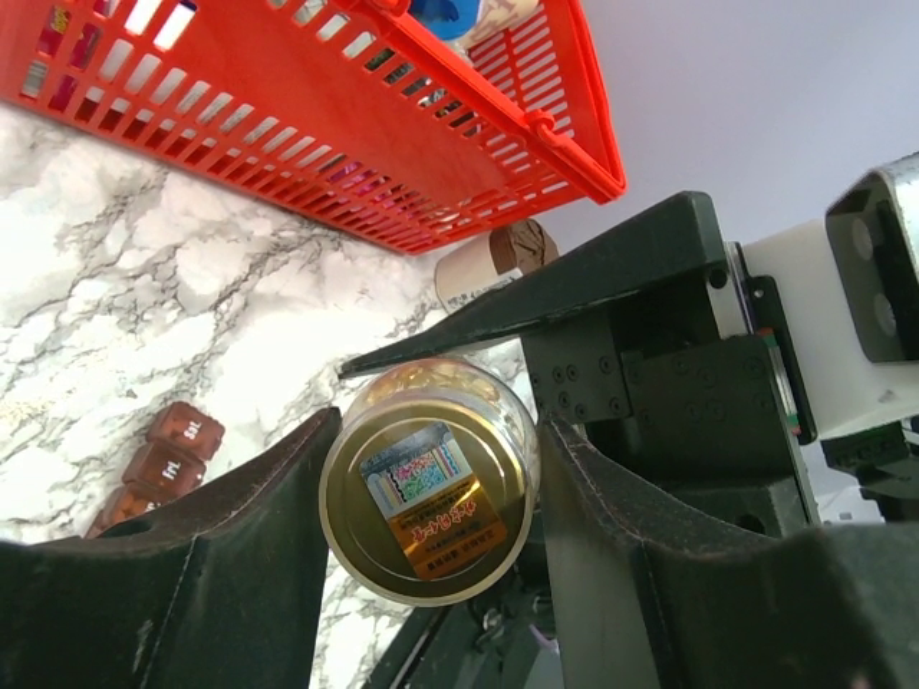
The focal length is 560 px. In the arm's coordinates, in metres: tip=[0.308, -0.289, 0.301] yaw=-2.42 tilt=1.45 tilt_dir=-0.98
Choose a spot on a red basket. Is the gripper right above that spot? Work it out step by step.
Red basket: at (336, 114)
Spot straight below the gripper: (439, 422)
Error right in the image ~ 0.029 m (measured parallel to the ground, though from here the point appears left of the landing spot)
Error up in the image ~ 0.266 m
Image right, in the arm's axes = (cos(yaw), sin(yaw)) = (cos(-2.42), sin(-2.42)) = (-0.751, -0.661)
Image up, in the arm's axes = (-sin(yaw), cos(yaw)) = (0.661, -0.751)
Move = error right * image right + error up * image up = 0.029 * (-0.751, -0.661) + 0.266 * (0.661, -0.751) = (0.154, -0.219) m
New position = tip + move = (0.308, -0.289) + (0.154, -0.219) = (0.462, -0.508) m
Distance to move = sqrt(0.154**2 + (-0.219)**2) = 0.268 m
Lined up (within 0.02 m)? 0.268 >= 0.02, so no
